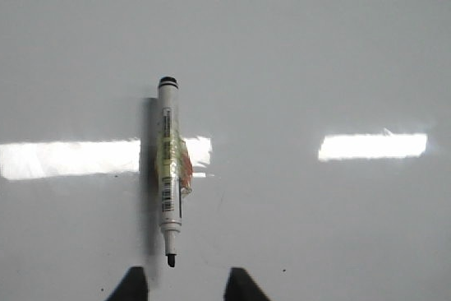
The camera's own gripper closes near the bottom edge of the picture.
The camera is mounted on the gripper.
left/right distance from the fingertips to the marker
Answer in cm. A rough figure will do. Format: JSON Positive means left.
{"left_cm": 1}
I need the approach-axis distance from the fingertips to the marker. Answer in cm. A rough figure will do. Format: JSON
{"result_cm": 16}
